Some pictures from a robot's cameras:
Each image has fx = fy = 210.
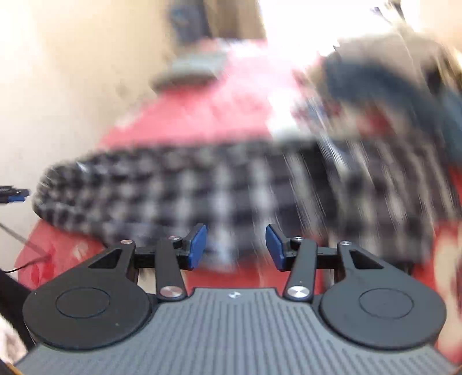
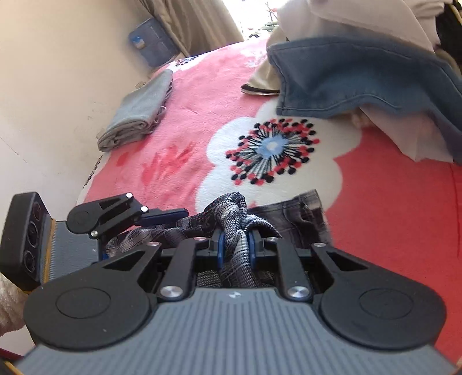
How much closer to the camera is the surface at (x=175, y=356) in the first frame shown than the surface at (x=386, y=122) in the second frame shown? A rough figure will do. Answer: 0.18 m
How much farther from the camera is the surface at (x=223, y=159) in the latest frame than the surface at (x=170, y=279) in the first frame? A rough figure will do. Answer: 0.25 m
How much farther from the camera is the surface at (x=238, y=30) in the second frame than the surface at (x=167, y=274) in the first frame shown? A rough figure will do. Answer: 1.50 m
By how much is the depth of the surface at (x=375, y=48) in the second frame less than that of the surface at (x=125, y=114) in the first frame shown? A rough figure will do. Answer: 1.22 m
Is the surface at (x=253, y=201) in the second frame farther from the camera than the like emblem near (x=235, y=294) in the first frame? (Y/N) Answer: Y
